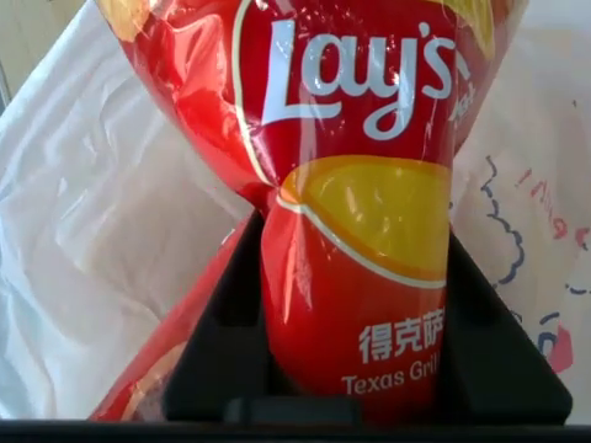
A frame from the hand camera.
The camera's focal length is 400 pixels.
Find the distance between the point at (58, 220) and the camera. Measure in millimeters. Tell me briefly.
Roughly 180 mm.
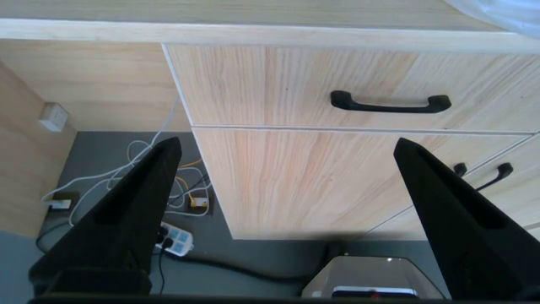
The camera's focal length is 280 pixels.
Find the distance between the point at (170, 227) and the camera. Measure in millimeters. Tell me briefly.
Roughly 929 mm.
